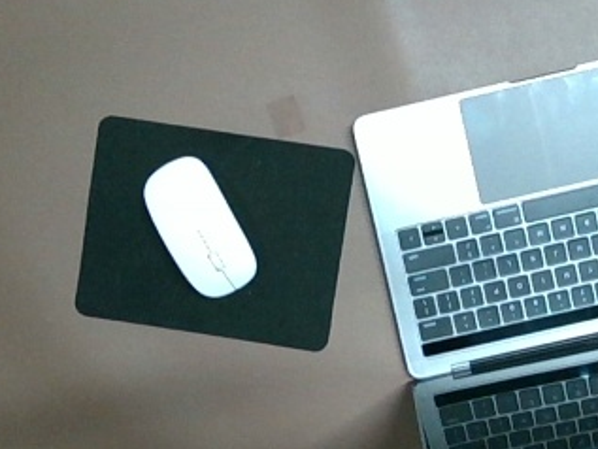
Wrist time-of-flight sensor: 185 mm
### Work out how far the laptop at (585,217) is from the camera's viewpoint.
The depth is 55.4 centimetres.

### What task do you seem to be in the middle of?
Unclear, possibly handling the mouse

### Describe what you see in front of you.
A white computer mouse rests on a black mouse pad on a brown surface, next to a silver laptop that is partly out of view.

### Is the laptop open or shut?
Open

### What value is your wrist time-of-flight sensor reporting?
My wrist time-of-flight sensor reports 185 mm.

